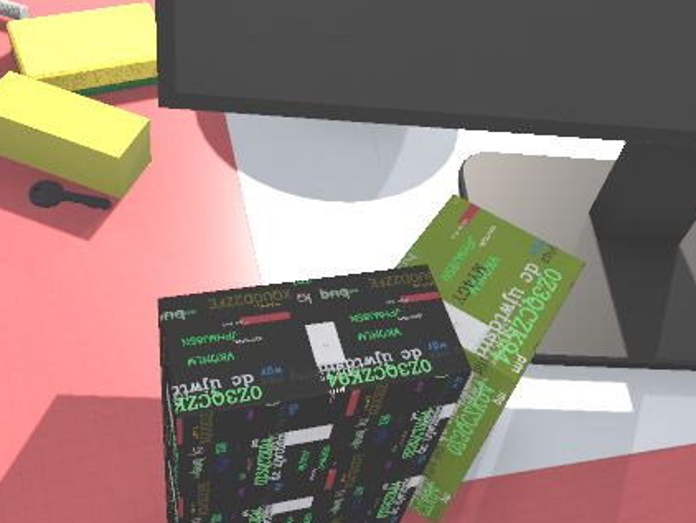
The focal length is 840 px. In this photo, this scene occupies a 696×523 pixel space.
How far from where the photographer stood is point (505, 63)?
0.42m

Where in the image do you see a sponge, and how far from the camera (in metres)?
(88, 48), 0.573 metres

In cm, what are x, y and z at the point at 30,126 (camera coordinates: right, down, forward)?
(-19.1, -8.1, 50.1)

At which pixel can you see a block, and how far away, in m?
(65,134), 0.501 m

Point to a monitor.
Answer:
(554, 43)

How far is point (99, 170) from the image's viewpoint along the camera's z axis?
509 millimetres

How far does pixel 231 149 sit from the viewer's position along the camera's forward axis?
1.853 feet

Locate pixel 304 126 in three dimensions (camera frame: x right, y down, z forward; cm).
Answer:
(-3.1, -9.5, 58.9)

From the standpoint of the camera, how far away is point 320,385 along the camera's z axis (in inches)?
9.73

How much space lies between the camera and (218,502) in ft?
0.93

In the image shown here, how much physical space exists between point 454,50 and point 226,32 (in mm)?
110

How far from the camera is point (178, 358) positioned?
24.6 cm

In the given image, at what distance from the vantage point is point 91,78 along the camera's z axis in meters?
0.57

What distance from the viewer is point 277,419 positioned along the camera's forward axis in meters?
0.25
